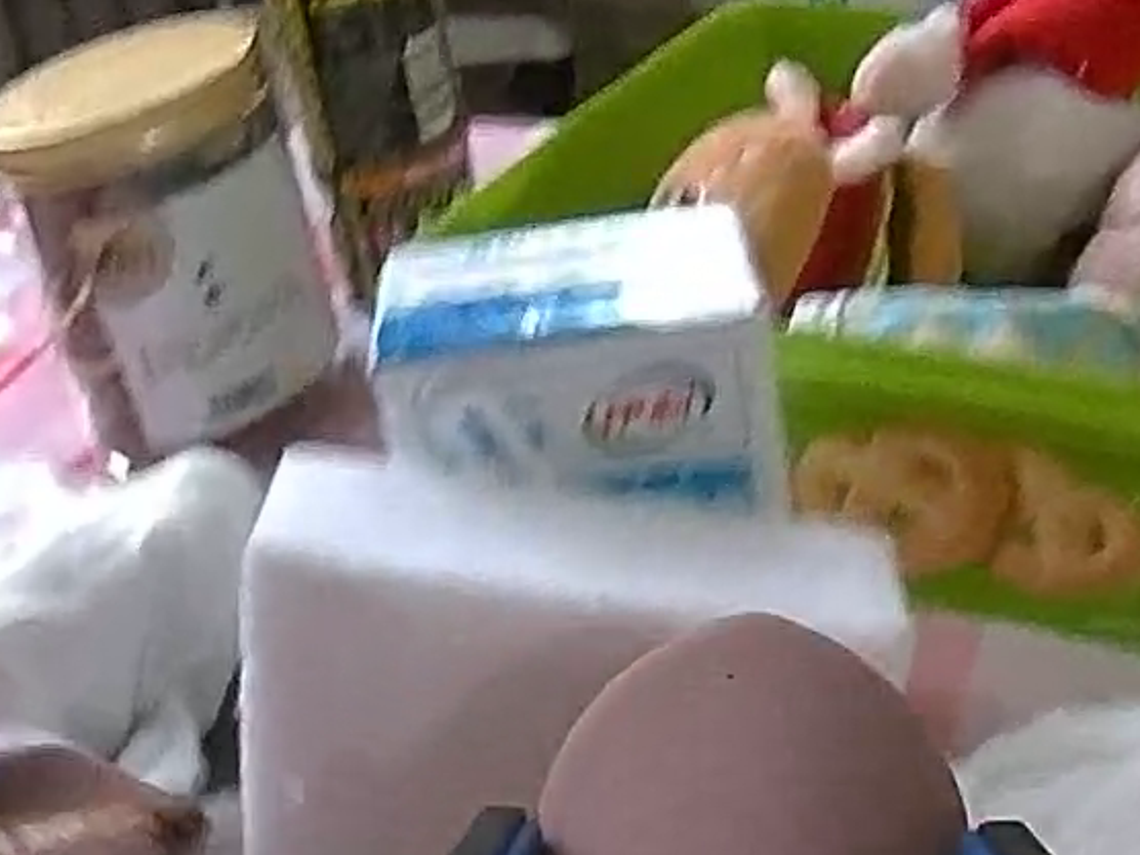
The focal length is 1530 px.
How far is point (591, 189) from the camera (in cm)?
41.0
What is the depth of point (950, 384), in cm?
28.5
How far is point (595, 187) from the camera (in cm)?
41.2
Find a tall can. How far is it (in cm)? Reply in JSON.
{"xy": [363, 39], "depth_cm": 41.7}
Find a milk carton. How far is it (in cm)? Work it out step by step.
Position in the image: (589, 388)
Endpoints: (371, 373), (770, 356)
Size in the image = sqrt((770 - 371)**2 + (373 - 356)**2) = 399 px
Actual size ~ 6.2 cm
Depth = focal length * actual size / size in the image = 1530 * 6.2 / 399 = 23.8 cm
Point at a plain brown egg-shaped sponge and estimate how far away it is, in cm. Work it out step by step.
Position in the image: (743, 819)
Endpoints: (537, 820), (961, 836)
Size in the image = sqrt((961 - 537)**2 + (836 - 820)**2) = 424 px
Actual size ~ 3.7 cm
Depth = focal length * actual size / size in the image = 1530 * 3.7 / 424 = 13.4 cm
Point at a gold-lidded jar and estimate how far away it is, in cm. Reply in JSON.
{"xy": [179, 245], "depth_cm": 36.8}
